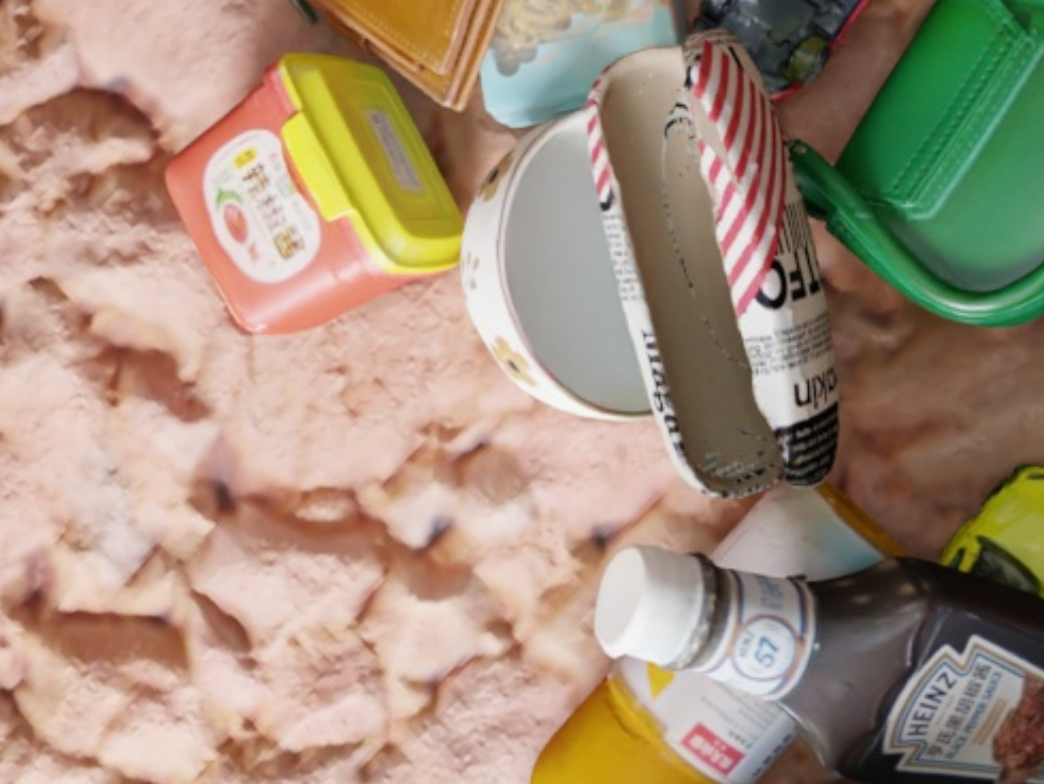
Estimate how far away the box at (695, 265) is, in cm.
69.0
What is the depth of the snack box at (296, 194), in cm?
73.1
